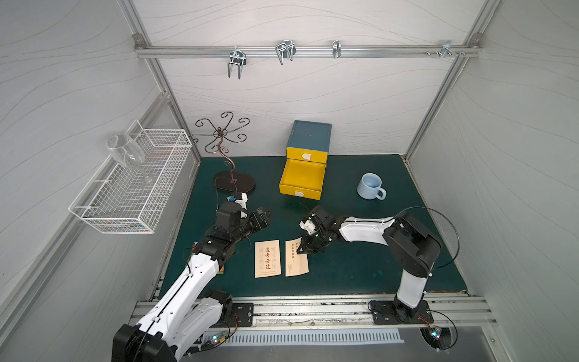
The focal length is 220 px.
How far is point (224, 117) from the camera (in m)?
0.93
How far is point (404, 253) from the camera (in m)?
0.49
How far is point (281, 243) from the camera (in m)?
0.92
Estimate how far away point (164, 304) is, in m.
0.44
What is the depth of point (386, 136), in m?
1.16
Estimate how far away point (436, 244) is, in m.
0.51
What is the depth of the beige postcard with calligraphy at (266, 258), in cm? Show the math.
Actual span ≈ 9.8 cm
Opposite edges: (254, 259), (279, 258)
Apparent span = √((279 - 254)² + (259 - 258)²) = 25 px
Depth = focal length × actual span / apparent span = 220 × 9.8 / 25 = 86.2 cm
